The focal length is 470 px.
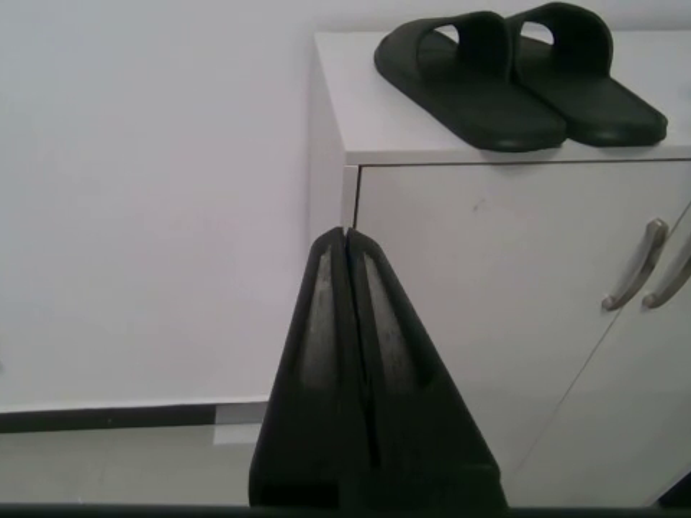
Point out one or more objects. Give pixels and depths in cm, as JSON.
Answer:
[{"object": "closed cabinet", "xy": [495, 287], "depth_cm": 35.0}]

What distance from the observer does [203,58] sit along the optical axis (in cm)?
45.9

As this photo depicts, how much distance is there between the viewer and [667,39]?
49.9cm

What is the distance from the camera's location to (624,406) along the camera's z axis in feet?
1.637

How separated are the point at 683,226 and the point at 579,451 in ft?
1.063

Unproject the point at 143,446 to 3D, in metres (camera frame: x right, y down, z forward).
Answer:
(-0.353, 0.328, 0.788)

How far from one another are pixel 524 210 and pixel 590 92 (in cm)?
9.0

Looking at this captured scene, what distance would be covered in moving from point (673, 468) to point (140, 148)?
2.492ft

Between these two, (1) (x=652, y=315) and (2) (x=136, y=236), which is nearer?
(1) (x=652, y=315)

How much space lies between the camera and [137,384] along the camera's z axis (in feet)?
2.421

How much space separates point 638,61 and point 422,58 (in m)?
0.222

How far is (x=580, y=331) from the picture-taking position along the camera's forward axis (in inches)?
15.87

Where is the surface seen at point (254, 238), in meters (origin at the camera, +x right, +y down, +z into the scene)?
(-0.116, -0.027, 0.587)

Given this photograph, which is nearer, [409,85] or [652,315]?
[409,85]

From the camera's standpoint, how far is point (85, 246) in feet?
1.847

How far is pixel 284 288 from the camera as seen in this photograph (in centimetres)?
64.5

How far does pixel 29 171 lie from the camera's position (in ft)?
1.622

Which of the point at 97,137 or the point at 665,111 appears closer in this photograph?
the point at 665,111
